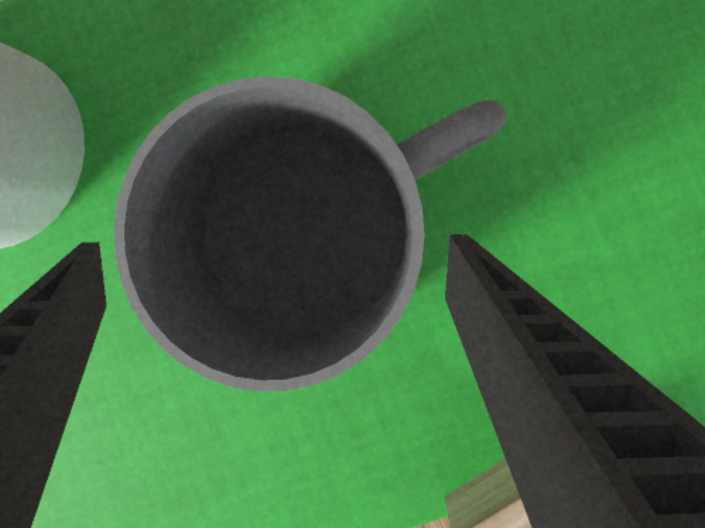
Please give the three-axis offset from the jaws to the block.
A) 7 cm left, then 11 cm down, then 4 cm forward
B) 7 cm left, then 11 cm up, then 4 cm forward
C) 7 cm right, then 11 cm up, then 4 cm forward
D) 7 cm right, then 11 cm down, then 4 cm forward
D)
For alignment with the point at [150, 295], what lateral step should the arm take?
A) 4 cm right
B) 4 cm left
B)
does the mug seen at [279, 229] fall within 20 cm of gripper tips
A) No
B) Yes
B)
please estimate depth for the point at [150, 295]
A) 7 cm
B) 21 cm
C) 12 cm
B)
